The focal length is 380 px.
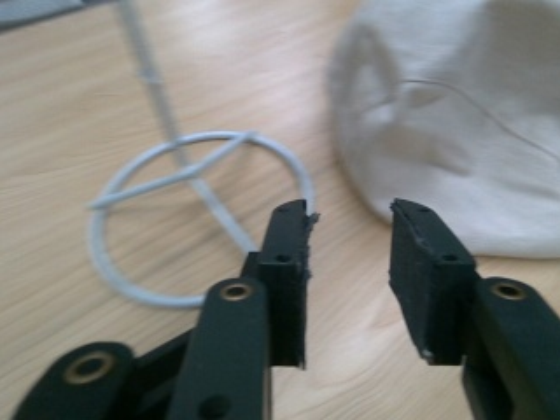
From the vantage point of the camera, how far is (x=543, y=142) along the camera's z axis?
0.719ft

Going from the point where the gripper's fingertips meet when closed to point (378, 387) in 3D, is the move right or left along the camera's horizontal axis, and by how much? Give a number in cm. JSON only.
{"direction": "right", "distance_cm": 2.6}

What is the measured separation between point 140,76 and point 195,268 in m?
0.214

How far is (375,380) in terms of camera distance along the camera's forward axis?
17.3 centimetres

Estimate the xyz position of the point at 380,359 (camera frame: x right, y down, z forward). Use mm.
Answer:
(48, 72, 178)

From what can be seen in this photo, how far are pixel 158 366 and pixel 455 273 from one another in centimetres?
5.8

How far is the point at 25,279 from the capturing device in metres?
0.226

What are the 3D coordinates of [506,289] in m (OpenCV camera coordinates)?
(0.043, 0.015, 0.069)

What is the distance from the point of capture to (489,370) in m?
0.065

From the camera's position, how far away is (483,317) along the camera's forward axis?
6.5cm

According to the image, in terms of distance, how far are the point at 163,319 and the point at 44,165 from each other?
0.162 metres

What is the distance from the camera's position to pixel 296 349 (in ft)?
0.257

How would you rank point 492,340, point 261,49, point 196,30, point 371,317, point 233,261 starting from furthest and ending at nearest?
1. point 196,30
2. point 261,49
3. point 233,261
4. point 371,317
5. point 492,340

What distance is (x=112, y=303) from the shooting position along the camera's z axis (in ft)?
0.692

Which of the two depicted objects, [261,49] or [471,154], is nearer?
[471,154]

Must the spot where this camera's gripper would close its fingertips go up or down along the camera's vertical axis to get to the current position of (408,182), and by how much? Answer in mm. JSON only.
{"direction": "up", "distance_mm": 24}

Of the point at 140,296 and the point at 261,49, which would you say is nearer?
the point at 140,296

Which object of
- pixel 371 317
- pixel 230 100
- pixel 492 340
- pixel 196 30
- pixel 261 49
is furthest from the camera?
pixel 196 30

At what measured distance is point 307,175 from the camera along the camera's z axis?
0.250m

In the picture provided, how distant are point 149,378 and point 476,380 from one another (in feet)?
0.193

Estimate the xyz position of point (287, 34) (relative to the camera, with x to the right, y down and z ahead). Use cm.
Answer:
(0.8, -17.6, 37.9)

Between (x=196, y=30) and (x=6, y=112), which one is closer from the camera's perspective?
(x=6, y=112)

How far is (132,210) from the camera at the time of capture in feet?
0.821

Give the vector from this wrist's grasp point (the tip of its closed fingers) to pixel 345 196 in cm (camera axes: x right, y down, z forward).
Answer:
(2.3, -1.6, 13.0)

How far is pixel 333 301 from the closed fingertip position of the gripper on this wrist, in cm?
9.6

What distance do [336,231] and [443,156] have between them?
0.268ft

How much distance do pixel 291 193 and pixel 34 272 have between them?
0.156 meters
